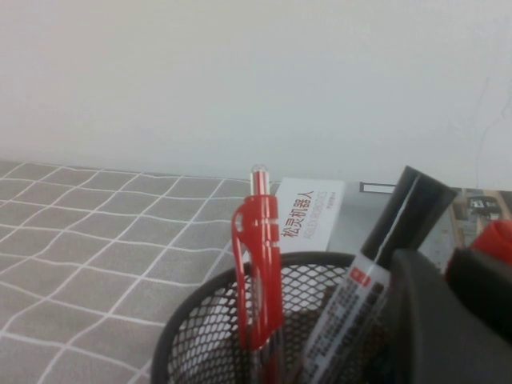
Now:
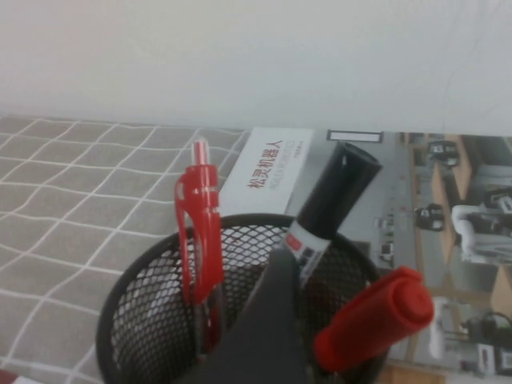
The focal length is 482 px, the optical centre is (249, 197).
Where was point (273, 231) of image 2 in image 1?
[334, 272]
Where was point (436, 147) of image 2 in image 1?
[476, 202]
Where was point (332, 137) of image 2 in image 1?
[365, 189]
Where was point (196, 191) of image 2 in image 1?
[256, 223]
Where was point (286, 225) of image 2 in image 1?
[347, 264]
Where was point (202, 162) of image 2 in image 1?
[262, 192]
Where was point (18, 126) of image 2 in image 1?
[41, 172]
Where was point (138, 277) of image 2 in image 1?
[191, 316]
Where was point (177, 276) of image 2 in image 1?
[229, 318]
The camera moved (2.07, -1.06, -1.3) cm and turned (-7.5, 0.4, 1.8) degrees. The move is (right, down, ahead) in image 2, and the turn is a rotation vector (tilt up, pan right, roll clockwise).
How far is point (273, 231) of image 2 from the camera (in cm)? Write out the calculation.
Match in image 1: (334, 272)
Lens distortion: small
With the camera's turn undone = (334, 272) rotated by (7.5, -0.4, -1.8) degrees = (331, 206)
Parallax in x = 331 - 273 = 58 px
Pixels from centre = 331 - 249 = 82 px
Depth = (focal length * move right - pixels from centre * move ahead) / parallax = (482 * 2.07 - 82 * (-1.3)) / 58 = (997.74 - (-106.6)) / 58 = 1104.34 / 58 = 19.0 cm
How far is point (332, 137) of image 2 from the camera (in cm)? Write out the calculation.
Match in image 1: (365, 189)
Lens distortion: small
With the camera's turn undone = (365, 189) rotated by (7.5, -0.4, -1.8) degrees = (361, 122)
Parallax in x = 361 - 332 = 29 px
Pixels from centre = 361 - 249 = 112 px
Depth = (focal length * move right - pixels from centre * move ahead) / parallax = (482 * 2.07 - 112 * (-1.3)) / 29 = (997.74 - (-145.6)) / 29 = 1143.34 / 29 = 39.4 cm
